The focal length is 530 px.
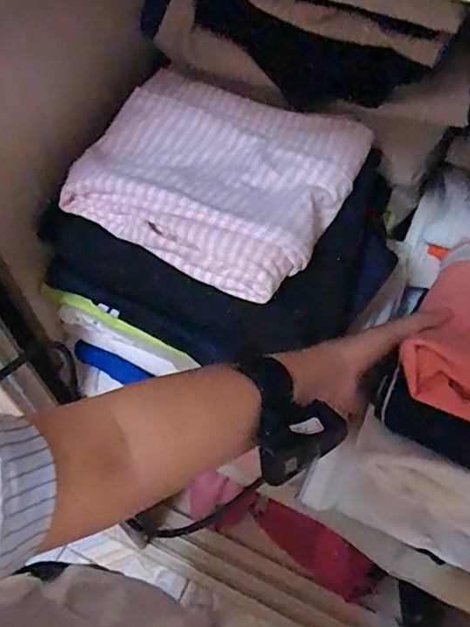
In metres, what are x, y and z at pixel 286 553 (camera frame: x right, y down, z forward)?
(0.112, 0.518, 1.150)

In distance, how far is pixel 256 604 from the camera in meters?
1.22

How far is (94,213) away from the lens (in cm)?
43.4

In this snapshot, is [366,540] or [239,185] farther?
[366,540]

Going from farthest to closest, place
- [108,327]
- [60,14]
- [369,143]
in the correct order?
[108,327] → [369,143] → [60,14]

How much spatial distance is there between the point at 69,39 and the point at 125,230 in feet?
0.53

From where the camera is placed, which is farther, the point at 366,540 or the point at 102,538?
the point at 102,538

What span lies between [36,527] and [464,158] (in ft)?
1.52

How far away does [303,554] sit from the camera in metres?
1.15

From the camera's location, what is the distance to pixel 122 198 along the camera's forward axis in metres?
0.42

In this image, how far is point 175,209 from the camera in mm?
408

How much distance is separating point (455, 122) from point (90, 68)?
336 millimetres

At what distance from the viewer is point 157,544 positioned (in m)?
1.22

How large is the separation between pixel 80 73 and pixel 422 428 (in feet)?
1.41

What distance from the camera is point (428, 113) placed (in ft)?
1.55

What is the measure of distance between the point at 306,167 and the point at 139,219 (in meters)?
0.14

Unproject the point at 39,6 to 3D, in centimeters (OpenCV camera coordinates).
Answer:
(-13.5, -21.2, 36.0)

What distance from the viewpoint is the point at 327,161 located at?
438 mm

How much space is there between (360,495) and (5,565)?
1.147 ft

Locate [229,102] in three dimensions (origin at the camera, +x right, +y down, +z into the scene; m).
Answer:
(-0.005, -0.197, 0.486)

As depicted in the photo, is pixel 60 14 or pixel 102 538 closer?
pixel 60 14

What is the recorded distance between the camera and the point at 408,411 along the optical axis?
1.410ft

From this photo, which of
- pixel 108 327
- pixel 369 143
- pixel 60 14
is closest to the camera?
pixel 60 14
